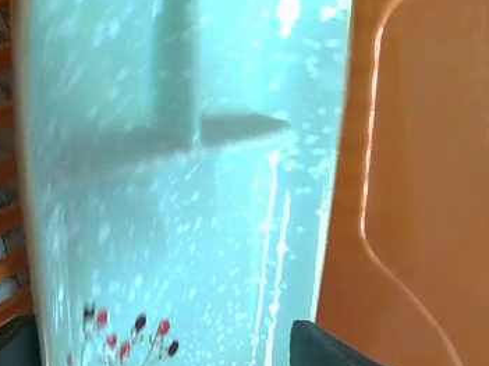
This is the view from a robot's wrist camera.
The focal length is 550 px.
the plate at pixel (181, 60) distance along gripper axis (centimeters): 5.4
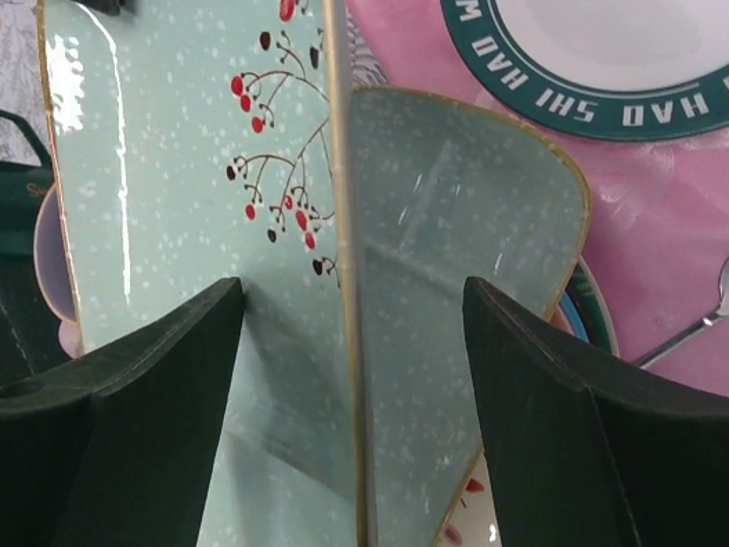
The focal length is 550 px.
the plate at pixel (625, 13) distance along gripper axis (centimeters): 16.4
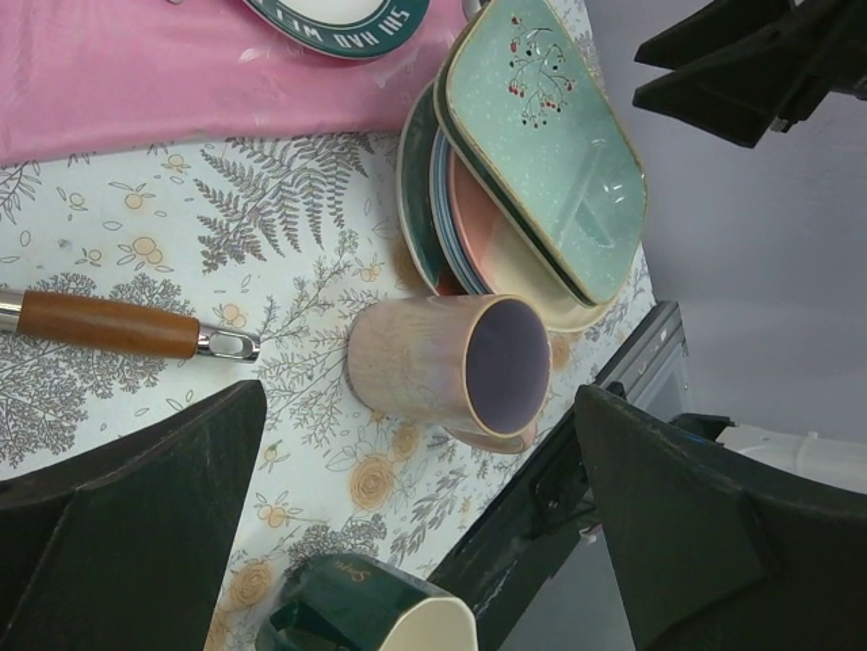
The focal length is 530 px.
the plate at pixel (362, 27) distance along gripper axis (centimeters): 31.1
